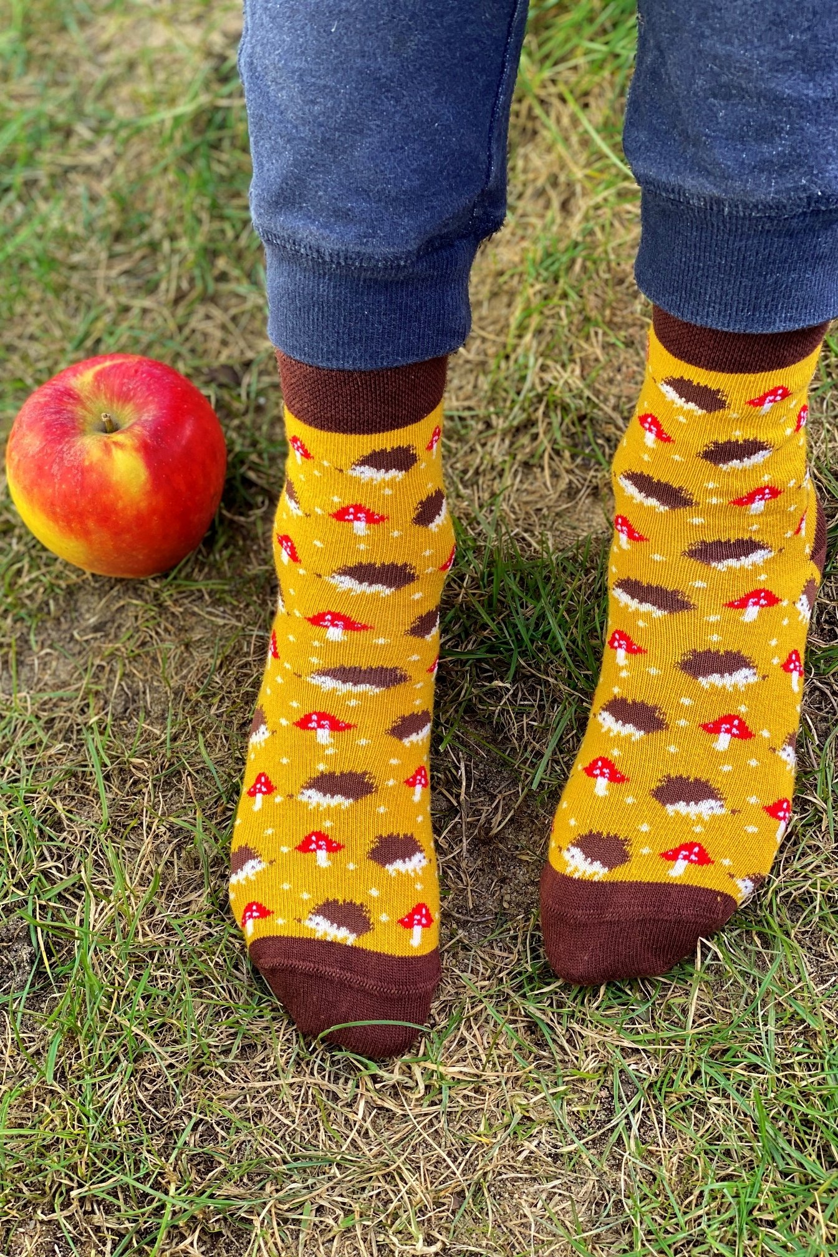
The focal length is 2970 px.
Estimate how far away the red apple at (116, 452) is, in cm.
99.8
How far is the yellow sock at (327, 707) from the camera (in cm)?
93.4
